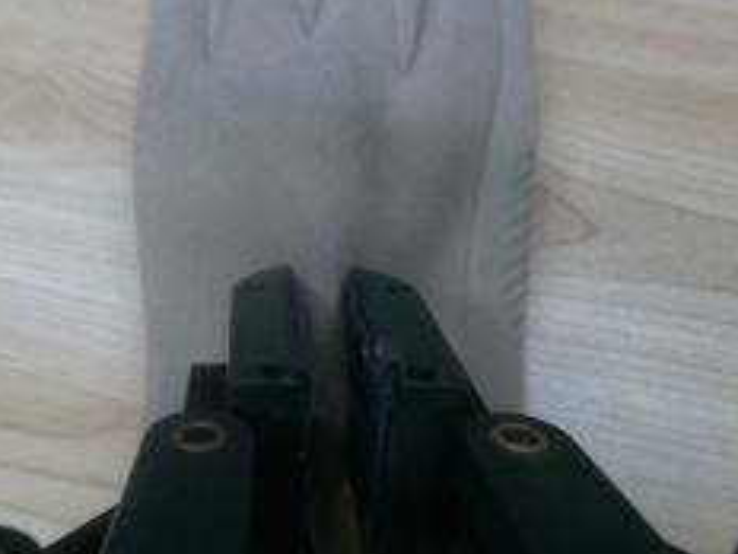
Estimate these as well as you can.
Quick one: the spot at pixel x=437, y=460 or the soft beige cloth glove at x=341, y=157, which is farther out from the camera? soft beige cloth glove at x=341, y=157
Please report the distance between the lens and the spot at pixel x=392, y=447. Report lengths in centimeters. 7.9
Depth reading at the spot at pixel x=265, y=440 (centimeters)? 7.7
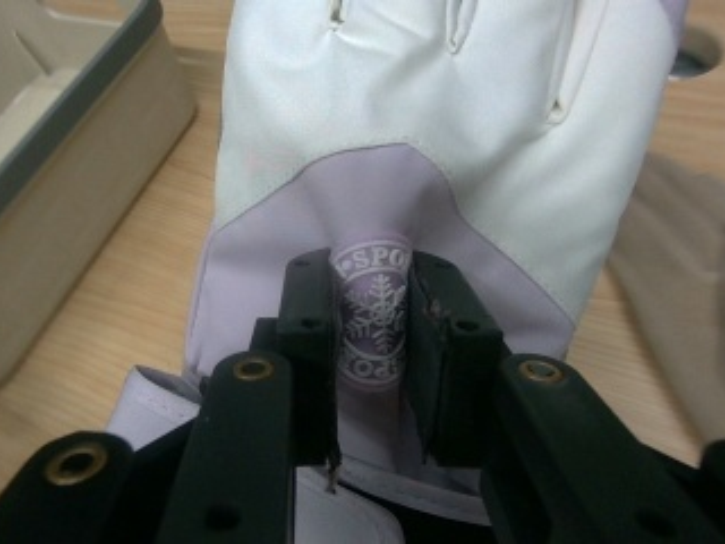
Quick one: the white-and-lilac glove at x=429, y=146 or the spot at pixel x=209, y=397, which is farther out from the camera? white-and-lilac glove at x=429, y=146
Please report the distance between the lens and the spot at pixel x=89, y=332. Report lengths in centimeters. 26.9
Depth reading at the spot at pixel x=626, y=334 (centimeters)? 23.5
